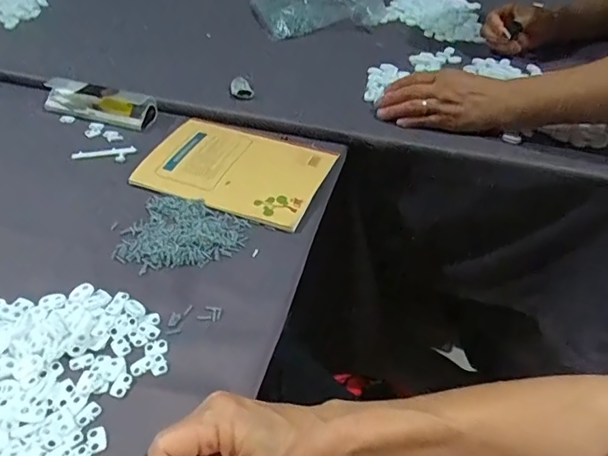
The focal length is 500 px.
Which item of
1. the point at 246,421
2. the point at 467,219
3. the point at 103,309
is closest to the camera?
the point at 246,421

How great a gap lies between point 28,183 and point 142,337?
271mm

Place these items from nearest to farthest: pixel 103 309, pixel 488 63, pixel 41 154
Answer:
pixel 103 309
pixel 41 154
pixel 488 63

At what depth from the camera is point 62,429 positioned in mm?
360

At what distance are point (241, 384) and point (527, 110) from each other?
1.548 ft

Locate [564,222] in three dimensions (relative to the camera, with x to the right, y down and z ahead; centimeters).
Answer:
(34.2, -0.7, 65.7)

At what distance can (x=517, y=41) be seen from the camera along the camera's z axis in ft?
2.719

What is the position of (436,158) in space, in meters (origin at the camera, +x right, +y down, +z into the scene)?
(0.165, -0.087, 0.626)

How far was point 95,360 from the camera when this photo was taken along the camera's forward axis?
0.403 m

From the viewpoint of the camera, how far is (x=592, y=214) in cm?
63.4

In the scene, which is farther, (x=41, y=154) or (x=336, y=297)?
(x=336, y=297)

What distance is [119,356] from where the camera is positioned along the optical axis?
407 millimetres

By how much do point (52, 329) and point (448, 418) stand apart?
317 mm

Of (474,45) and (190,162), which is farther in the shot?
(474,45)

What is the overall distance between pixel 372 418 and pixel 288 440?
60 millimetres

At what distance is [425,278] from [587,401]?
47.3 cm

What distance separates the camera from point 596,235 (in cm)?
65.9

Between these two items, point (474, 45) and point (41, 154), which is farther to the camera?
point (474, 45)

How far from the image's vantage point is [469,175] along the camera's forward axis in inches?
24.83

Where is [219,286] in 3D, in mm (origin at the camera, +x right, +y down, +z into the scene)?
(-79, 54, 465)

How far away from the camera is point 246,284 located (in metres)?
0.468

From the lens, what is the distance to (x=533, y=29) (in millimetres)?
835

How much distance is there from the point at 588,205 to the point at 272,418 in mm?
511
